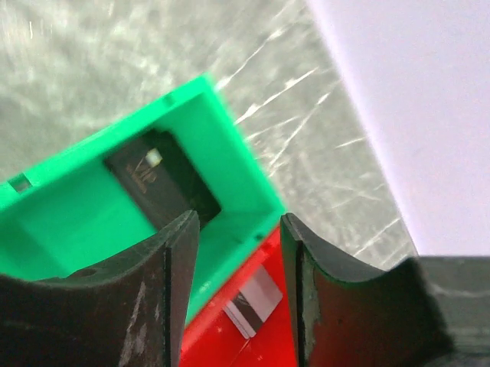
(1) how far in front of the tool tip is the green bin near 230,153, along the approach
No need to be exact.
Solution: 7cm more.
(2) Fingertips to the striped card near 253,302: how far? No need to be exact.
Solution: Estimated at 18cm.
(3) How far does the black card near 161,180 sit from the gripper fingertips? No need to be exact.
Solution: 13cm, roughly.
